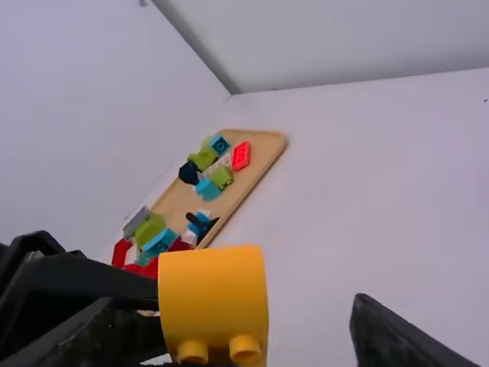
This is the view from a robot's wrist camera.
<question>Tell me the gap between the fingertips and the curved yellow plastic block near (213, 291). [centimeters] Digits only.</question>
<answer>1.0</answer>
